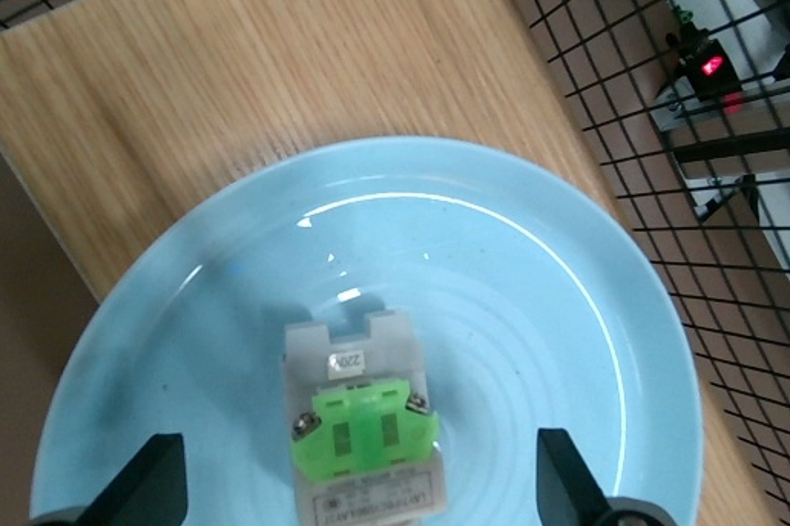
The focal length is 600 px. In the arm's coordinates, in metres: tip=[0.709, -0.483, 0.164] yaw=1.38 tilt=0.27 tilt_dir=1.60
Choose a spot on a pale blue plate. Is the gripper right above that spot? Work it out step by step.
Pale blue plate: pixel (548, 327)
Where the gripper would land: (364, 444)
Error right in the image ≈ 0.061 m
Error up in the image ≈ 0.027 m
Image right, in the arm's axes = (cos(yaw), sin(yaw)) = (cos(1.38), sin(1.38)) = (0.190, 0.982)
Image up, in the arm's axes = (-sin(yaw), cos(yaw)) = (-0.982, 0.190)
Move = error right × image right + error up × image up = 0.061 × (0.190, 0.982) + 0.027 × (-0.982, 0.190) = (-0.015, 0.065) m
New position = tip + move = (0.709, -0.483) + (-0.015, 0.065) = (0.694, -0.418) m
Length of the move = √((-0.015)² + 0.065²) = 0.067 m
Lined up (within 0.02 m)? 0.067 ≥ 0.02, so no
